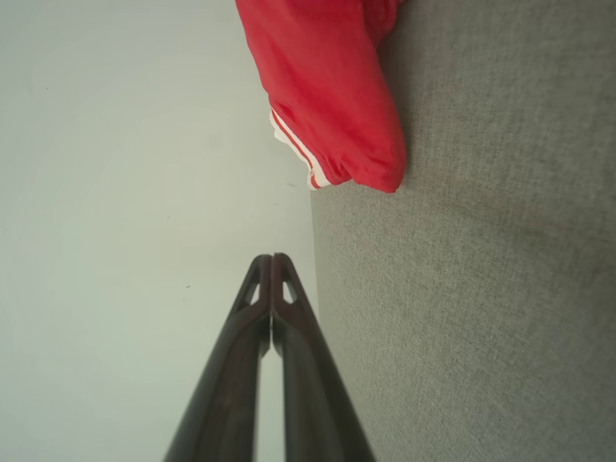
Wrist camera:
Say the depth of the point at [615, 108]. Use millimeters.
87 mm
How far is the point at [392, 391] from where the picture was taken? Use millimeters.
215 mm
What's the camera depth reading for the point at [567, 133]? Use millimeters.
101 mm
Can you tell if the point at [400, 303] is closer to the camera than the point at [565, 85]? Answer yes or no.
No
